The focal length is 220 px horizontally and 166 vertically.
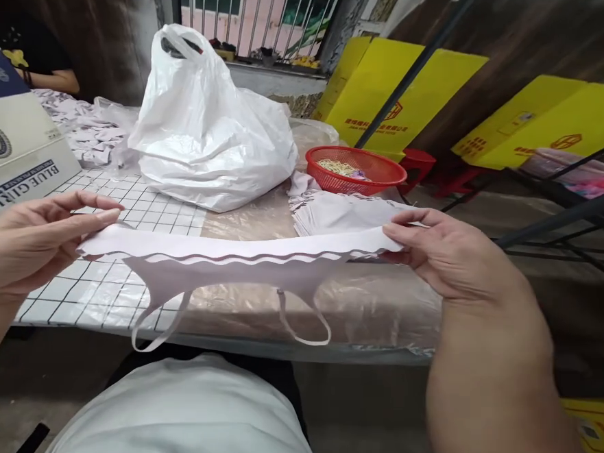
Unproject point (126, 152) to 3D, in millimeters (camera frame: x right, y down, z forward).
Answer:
(-494, -284, 511)

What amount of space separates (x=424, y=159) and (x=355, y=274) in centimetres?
221.4

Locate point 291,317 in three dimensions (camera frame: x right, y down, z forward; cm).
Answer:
(-2.1, 20.7, 38.1)

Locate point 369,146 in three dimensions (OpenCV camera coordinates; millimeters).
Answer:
(496, -849, 1999)

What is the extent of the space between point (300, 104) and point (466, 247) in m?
2.150

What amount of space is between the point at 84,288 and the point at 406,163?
262.5 centimetres

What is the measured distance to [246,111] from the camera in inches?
18.41

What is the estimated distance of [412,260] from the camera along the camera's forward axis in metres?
0.284

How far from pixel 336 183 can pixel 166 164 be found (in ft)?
1.722

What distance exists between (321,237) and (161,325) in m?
0.294

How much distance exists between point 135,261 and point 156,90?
0.428m

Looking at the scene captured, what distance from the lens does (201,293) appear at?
339 millimetres

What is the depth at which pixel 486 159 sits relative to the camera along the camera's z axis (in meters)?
2.227

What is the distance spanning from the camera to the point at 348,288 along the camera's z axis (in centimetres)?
47.0

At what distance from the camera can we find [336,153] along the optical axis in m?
0.883

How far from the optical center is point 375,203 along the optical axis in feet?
1.943

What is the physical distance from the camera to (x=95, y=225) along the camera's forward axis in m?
0.128

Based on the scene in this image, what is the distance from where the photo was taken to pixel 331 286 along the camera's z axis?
456 millimetres
